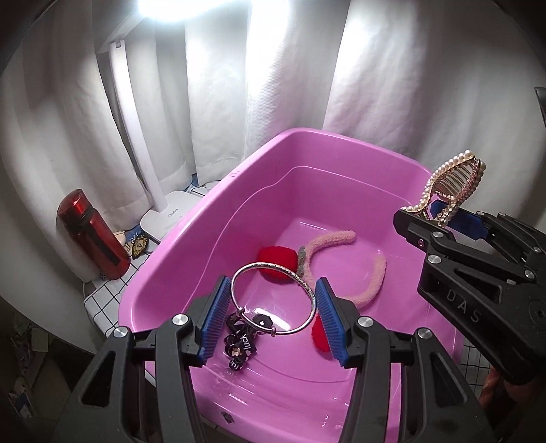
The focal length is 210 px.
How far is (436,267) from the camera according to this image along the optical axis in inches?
2.61

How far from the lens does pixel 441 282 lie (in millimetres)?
62

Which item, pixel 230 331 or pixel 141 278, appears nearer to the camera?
pixel 141 278

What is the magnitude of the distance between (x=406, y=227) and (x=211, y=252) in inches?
7.03

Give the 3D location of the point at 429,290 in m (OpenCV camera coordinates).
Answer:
(0.070, 0.028, 0.072)

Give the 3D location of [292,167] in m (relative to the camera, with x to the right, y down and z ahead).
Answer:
(0.031, -0.100, 0.333)

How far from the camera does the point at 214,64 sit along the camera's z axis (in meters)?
0.290

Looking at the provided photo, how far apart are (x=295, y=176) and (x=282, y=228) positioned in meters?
0.097

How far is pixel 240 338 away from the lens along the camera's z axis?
246 mm

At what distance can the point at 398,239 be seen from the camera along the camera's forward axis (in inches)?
12.20

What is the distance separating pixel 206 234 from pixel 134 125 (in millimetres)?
269

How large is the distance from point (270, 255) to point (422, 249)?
0.242 meters

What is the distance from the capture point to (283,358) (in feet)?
0.821

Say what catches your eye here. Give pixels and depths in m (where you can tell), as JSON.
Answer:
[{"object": "gridded white cloth", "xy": [102, 300], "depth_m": 0.281}, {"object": "pink plastic tub", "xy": [218, 190], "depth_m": 0.198}, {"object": "black printed hair tie", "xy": [240, 340]}, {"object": "pink fuzzy headband", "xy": [377, 277], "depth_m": 0.309}, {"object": "silver bangle", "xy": [238, 274]}, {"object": "red bottle", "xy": [91, 234]}]

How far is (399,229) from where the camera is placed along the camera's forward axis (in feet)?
0.435

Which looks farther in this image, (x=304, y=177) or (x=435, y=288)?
(x=304, y=177)

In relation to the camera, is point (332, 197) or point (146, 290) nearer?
point (146, 290)

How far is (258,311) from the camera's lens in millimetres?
297
